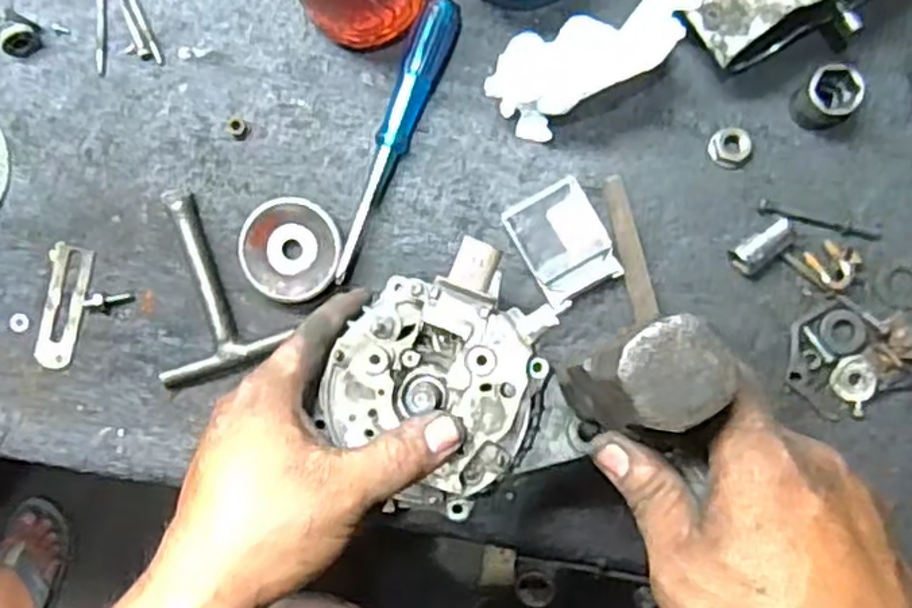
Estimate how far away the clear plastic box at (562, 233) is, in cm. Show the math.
Edge pixels: (535, 194), (588, 292)
Actual size ≈ 7.1 cm
Size in pixels = √((588 - 535)² + (292 - 194)²) = 111 px
Focal length ≈ 810 px
Depth = focal length × actual size / size in pixels = 810 × 7.1 / 111 = 51.8 cm
